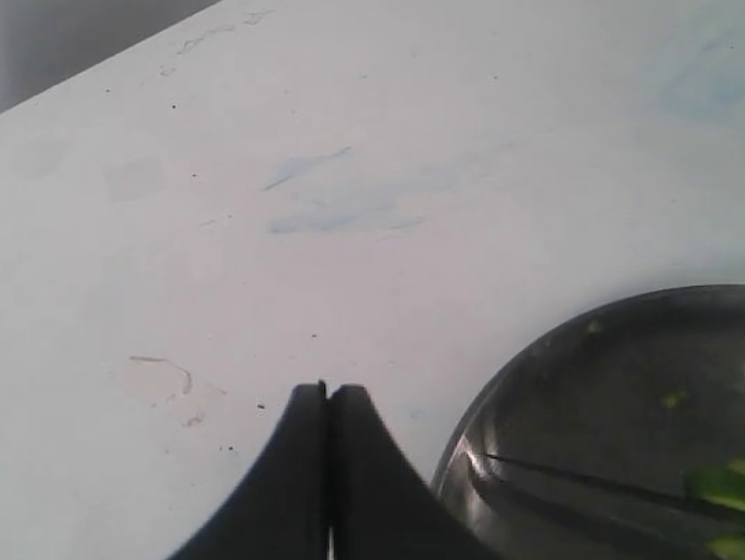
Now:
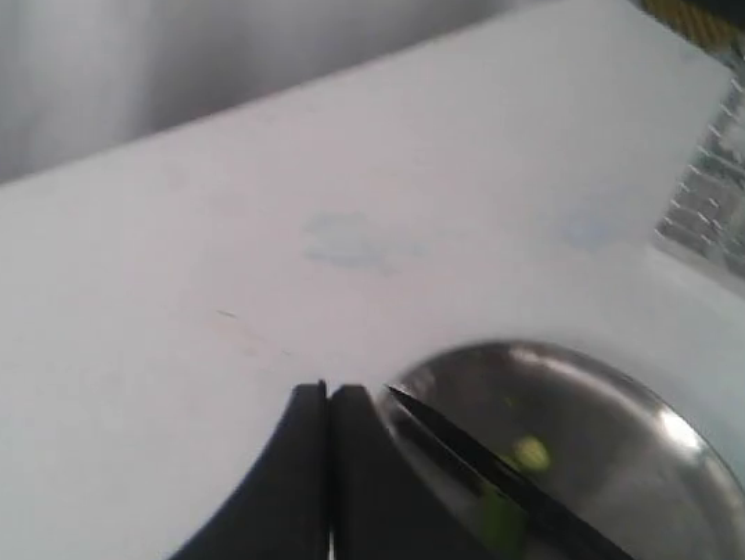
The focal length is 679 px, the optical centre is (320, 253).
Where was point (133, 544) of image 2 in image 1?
out of view
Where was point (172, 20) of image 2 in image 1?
out of view
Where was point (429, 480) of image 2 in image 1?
out of view
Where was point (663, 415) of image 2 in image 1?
out of view
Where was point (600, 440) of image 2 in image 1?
out of view
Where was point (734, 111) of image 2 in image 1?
out of view
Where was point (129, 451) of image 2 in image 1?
out of view
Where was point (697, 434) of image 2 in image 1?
out of view
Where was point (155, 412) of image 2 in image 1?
out of view
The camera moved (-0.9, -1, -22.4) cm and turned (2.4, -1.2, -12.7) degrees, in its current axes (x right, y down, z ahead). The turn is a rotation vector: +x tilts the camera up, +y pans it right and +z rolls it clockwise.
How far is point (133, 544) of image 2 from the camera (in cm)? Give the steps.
In image 1: out of view, so can't triangulate
Depth by eye ≈ 41.7 cm
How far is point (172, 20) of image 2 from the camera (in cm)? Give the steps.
In image 1: out of view, so can't triangulate
Depth by eye ≈ 65.4 cm
